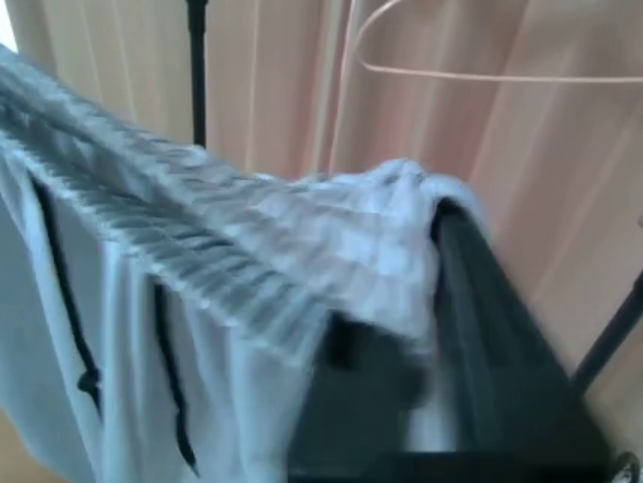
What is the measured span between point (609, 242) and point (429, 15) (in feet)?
1.59

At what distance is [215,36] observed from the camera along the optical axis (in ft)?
3.46

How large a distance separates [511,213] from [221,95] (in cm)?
69.7

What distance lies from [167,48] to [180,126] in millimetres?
198

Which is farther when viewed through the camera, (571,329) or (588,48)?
(571,329)

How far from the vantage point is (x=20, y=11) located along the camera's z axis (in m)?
1.37

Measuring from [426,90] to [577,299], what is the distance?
1.574 feet

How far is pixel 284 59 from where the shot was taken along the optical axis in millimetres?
989

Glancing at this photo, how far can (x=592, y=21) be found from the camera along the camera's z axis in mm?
633

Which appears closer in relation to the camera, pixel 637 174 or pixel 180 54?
pixel 637 174

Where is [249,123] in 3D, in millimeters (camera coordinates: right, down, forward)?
(-162, -272, 1147)

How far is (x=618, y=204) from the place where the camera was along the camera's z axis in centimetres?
73.3

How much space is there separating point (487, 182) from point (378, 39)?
322 mm

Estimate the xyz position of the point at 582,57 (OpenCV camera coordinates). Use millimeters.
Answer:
(380, -269, 664)

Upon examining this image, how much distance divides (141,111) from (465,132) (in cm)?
88.5

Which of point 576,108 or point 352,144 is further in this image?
point 352,144

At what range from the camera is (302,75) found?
99.0 centimetres

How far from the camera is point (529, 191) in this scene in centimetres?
82.2

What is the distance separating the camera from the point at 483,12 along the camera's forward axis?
2.347 ft

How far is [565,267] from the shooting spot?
0.84m

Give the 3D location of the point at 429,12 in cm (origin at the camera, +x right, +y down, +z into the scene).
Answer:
(17.5, -37.1, 76.8)
